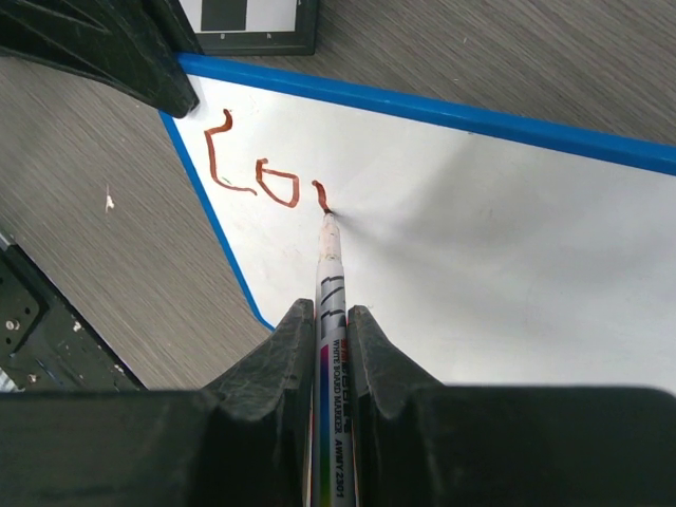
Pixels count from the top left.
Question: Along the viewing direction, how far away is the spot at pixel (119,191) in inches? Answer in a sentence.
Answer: In this image, the depth of the spot at pixel (119,191) is roughly 15.0 inches.

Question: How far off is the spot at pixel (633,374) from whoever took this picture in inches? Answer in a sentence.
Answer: From where the picture was taken, the spot at pixel (633,374) is about 7.0 inches away.

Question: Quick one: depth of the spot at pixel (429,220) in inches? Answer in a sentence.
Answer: Measured from the camera, the spot at pixel (429,220) is 6.4 inches away.

